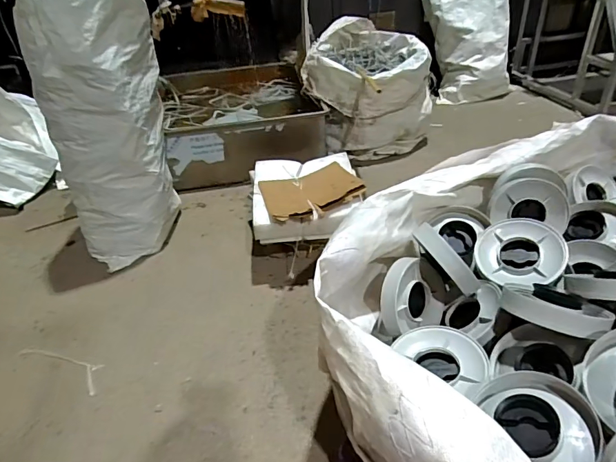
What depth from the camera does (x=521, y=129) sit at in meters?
2.173

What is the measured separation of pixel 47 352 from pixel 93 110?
0.665 metres

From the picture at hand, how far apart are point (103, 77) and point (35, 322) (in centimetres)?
71.8

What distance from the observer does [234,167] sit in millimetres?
1878

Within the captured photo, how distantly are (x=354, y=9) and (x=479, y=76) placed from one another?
863mm

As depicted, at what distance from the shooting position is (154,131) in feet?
4.558

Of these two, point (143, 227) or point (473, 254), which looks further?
point (143, 227)

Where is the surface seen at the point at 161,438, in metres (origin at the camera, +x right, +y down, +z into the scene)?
(-0.324, 0.459, 0.939)

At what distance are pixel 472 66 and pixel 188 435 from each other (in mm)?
2558

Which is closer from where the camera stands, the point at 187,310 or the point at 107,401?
the point at 107,401

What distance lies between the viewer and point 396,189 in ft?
3.100

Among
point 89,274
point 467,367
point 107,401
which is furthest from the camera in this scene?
point 89,274

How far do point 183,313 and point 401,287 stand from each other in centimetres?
75.1

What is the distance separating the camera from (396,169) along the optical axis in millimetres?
2039

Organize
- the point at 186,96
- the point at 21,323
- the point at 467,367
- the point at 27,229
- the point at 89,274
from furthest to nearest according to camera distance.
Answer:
the point at 186,96 → the point at 27,229 → the point at 89,274 → the point at 21,323 → the point at 467,367

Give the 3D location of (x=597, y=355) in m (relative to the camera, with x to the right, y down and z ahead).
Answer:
(0.388, 0.167, 0.570)

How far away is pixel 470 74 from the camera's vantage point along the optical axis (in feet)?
8.592

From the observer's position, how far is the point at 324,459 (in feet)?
2.846

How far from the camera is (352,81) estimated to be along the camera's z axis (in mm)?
1793

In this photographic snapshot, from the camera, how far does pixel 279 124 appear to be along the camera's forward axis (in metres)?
1.798

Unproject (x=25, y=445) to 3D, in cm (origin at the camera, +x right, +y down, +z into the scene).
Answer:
(-63.4, 48.0, 95.4)

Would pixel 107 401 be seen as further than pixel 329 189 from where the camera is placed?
No

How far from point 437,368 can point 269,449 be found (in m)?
0.431
